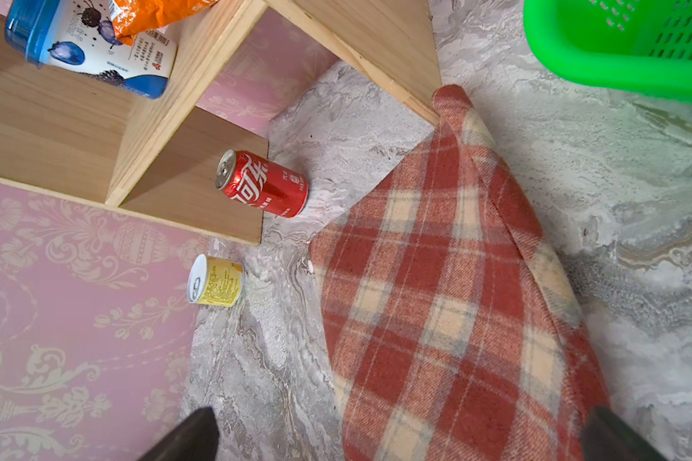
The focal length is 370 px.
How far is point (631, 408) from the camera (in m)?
0.228
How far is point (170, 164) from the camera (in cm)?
55.0
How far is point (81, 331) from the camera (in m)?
0.647
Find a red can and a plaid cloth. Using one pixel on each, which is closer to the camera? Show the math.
Red can: at (255, 180), depth ≈ 49.3 cm
Plaid cloth: at (469, 383), depth ≈ 28.9 cm
Depths: 28.9 < 49.3
Closer: plaid cloth
